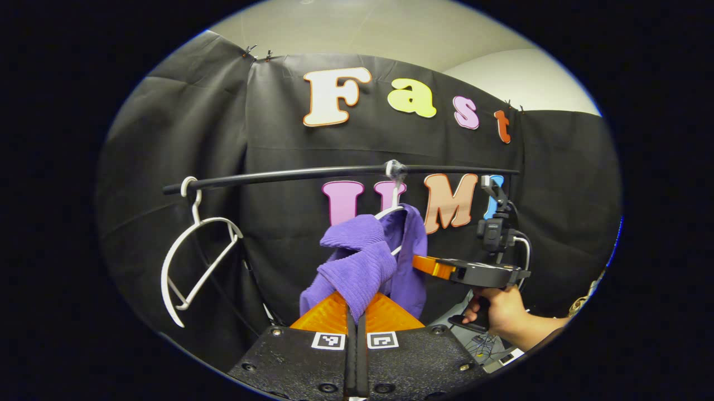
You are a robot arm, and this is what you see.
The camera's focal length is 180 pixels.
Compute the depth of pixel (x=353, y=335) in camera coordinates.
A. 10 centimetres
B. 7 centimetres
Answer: B.
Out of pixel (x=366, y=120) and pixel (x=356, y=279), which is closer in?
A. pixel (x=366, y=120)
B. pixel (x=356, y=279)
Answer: B.
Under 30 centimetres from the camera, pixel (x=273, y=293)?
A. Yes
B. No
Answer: B.
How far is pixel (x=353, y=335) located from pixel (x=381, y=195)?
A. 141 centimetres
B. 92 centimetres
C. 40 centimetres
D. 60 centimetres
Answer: D.
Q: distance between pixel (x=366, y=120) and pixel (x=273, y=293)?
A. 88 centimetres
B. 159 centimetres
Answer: A.
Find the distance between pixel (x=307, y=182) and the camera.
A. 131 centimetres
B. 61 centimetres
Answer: B.
